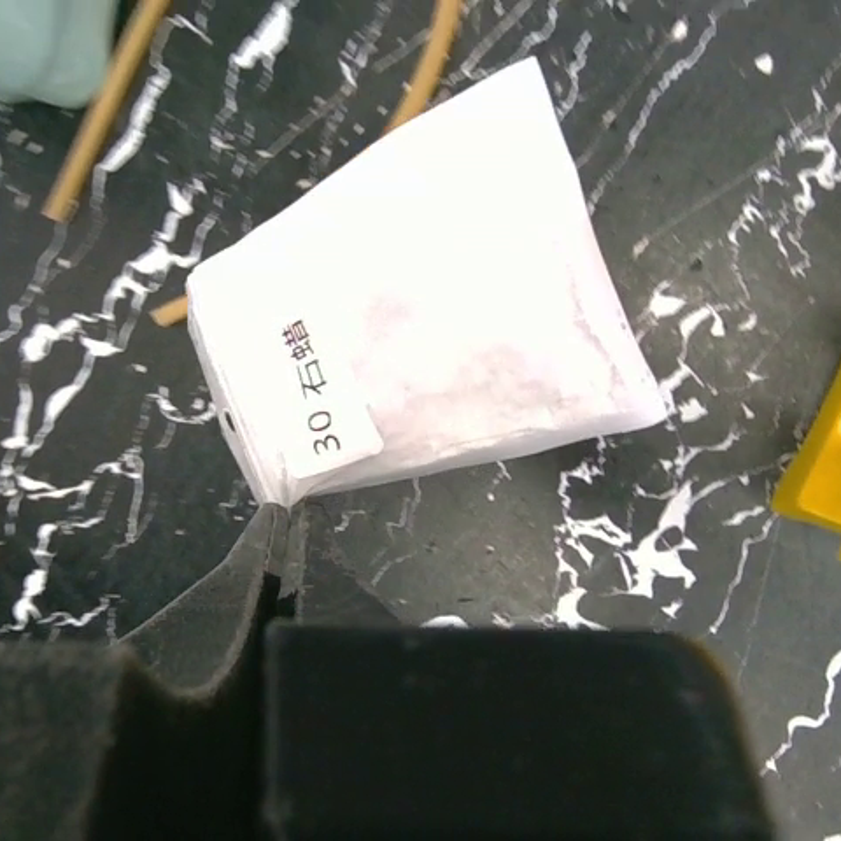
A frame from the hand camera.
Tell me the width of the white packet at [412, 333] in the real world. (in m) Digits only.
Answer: 0.071
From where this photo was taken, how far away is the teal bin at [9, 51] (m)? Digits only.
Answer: 0.252
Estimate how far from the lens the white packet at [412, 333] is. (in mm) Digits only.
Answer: 121
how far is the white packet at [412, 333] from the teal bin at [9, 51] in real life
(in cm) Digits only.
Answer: 20.9
